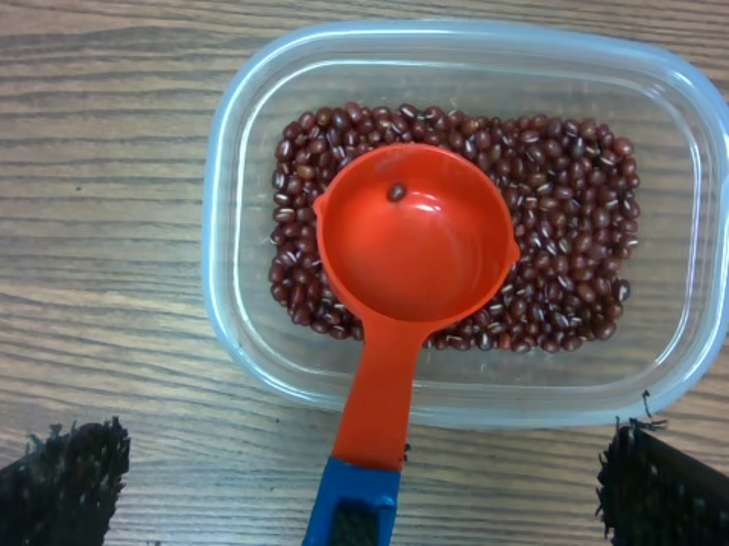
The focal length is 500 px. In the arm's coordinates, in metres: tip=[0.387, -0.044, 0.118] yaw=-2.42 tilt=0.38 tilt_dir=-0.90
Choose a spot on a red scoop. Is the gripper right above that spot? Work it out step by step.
Red scoop: at (416, 260)
Going straight down, the gripper lands at: (366, 382)
Error right in the image ≈ 0.018 m
Error up in the image ≈ 0.035 m
Image right, in the arm's axes = (cos(yaw), sin(yaw)) = (cos(-2.42), sin(-2.42)) = (-0.751, -0.661)
Image up, in the arm's axes = (-sin(yaw), cos(yaw)) = (0.661, -0.751)
Move = error right * image right + error up * image up = 0.018 * (-0.751, -0.661) + 0.035 * (0.661, -0.751) = (0.010, -0.038) m
Target = tip + move = (0.387, -0.044) + (0.010, -0.038) = (0.397, -0.082) m
Length of the move = sqrt(0.010^2 + (-0.038)^2) = 0.039 m
Lined up (within 0.02 m)? 0.039 >= 0.02, so no
